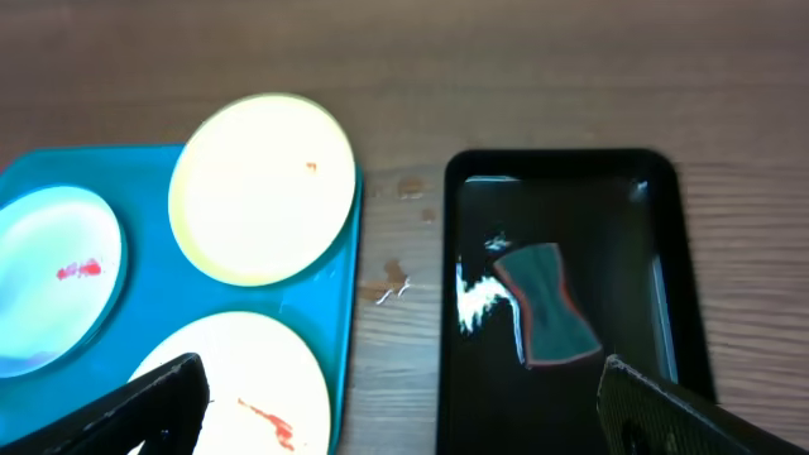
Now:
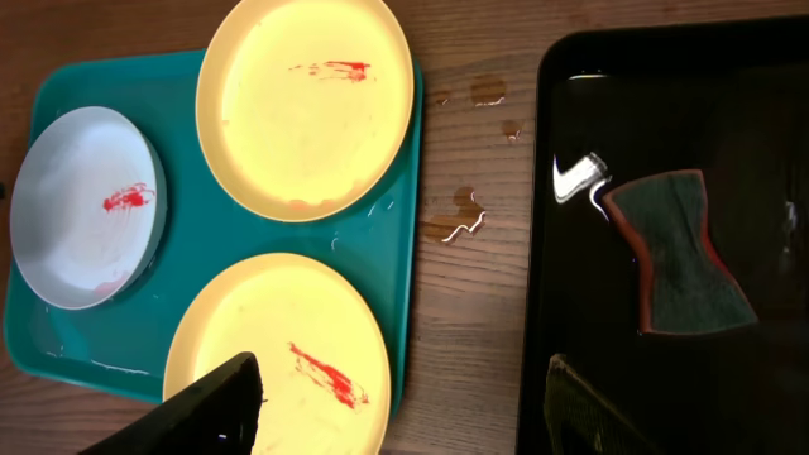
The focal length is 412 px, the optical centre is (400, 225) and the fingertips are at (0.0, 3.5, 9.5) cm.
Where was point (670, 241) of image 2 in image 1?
[538, 293]
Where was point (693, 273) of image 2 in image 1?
[555, 315]
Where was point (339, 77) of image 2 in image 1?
[295, 172]
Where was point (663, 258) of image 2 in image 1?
[535, 306]
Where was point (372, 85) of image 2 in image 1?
[321, 179]
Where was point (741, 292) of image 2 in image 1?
[587, 327]
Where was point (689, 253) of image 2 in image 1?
[551, 300]
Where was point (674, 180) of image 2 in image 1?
[537, 249]
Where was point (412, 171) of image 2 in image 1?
[352, 245]
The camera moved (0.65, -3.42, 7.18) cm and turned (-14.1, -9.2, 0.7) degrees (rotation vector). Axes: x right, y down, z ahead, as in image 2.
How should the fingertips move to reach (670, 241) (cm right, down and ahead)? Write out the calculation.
Same point in image 1: (538, 293)
Lens distortion: small
Without the rotation = (538, 293) rotated by (14.1, 9.2, -0.7) degrees = (615, 190)
Parallax in x = 615 − 670 = -55 px
Pixels from centre = 615 − 400 = 215 px
Depth = (focal length × move right − pixels from centre × move ahead) ÷ parallax = (412 × 0.65 − 215 × 7.18) ÷ (-55) = (267.8 − 1543.7) ÷ (-55) = -1275.9 ÷ (-55) = 23.2 cm
Right of the camera ≈ 15.4 cm
Down from the camera ≈ 0.9 cm
Offset = (right, down, depth) − fingertips = (15.4, 0.9, 23.2) − (0.0, 3.5, 9.5) = (15.4, -2.6, 13.7) cm
Between the fingers? no
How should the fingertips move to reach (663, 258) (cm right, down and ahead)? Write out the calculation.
Same point in image 1: (535, 306)
Lens distortion: small
Without the rotation = (535, 306) rotated by (14.1, 9.2, -0.7) degrees = (610, 203)
Parallax in y = 203 − 258 = -55 px
Pixels from centre = 203 − 225 = -22 px
Depth = (focal length × move down − pixels from centre × move ahead) ÷ parallax = (412 × (-3.42) − (-22) × 7.18) ÷ (-55) = (-1409.04 − (-157.96)) ÷ (-55) = -1251.08 ÷ (-55) = 22.7 cm
Right of the camera = (x − centre x) × depth ÷ focal length = (663 − 400) × 22.7 ÷ 412 = 14.5 cm
Down from the camera = (y − centre y) × depth ÷ focal length = (258 − 225) × 22.7 ÷ 412 = 1.8 cm
Offset = (right, down, depth) − fingertips = (14.5, 1.8, 22.7) − (0.0, 3.5, 9.5) = (14.5, -1.7, 13.2) cm
Between the fingers? no
